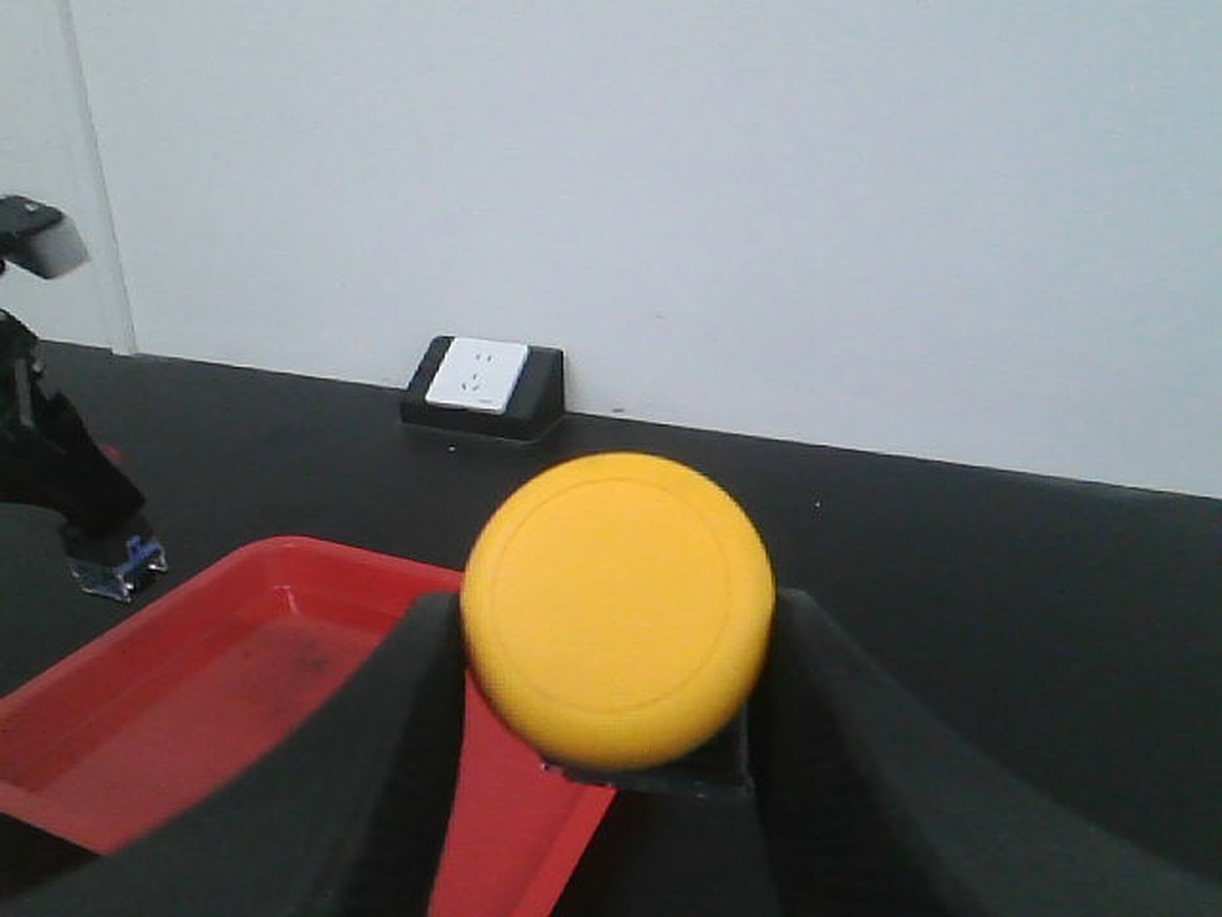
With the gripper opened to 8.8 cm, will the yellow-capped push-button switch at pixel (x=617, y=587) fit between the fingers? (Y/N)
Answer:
Y
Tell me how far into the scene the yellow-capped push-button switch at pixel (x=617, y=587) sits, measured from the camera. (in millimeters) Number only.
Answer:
109
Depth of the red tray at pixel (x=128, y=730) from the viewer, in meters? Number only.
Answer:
0.534
